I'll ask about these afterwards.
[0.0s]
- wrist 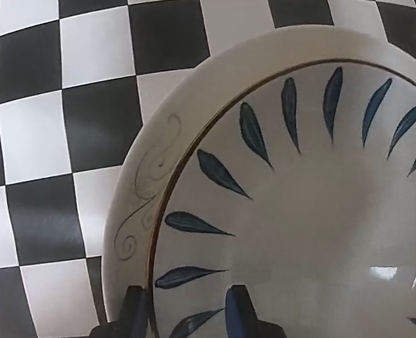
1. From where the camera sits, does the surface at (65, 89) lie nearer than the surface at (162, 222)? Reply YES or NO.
NO
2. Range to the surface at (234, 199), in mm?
135
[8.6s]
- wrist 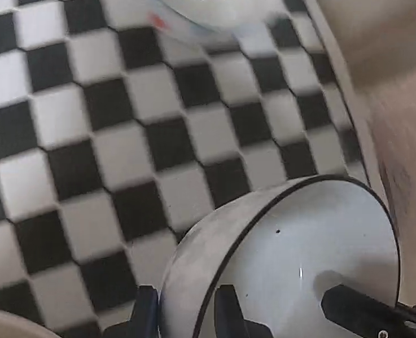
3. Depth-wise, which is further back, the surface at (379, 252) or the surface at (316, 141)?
surface at (316, 141)
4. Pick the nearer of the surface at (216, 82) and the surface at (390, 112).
surface at (216, 82)
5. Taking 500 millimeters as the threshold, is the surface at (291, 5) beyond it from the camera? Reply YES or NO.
NO
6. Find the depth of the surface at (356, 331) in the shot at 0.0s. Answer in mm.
148
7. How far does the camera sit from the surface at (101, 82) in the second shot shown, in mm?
242
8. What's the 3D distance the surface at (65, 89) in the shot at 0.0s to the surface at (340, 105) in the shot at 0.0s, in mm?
123
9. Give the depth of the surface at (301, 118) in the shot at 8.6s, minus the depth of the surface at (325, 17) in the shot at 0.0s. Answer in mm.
141
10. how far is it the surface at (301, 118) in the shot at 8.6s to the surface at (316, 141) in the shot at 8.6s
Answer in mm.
26
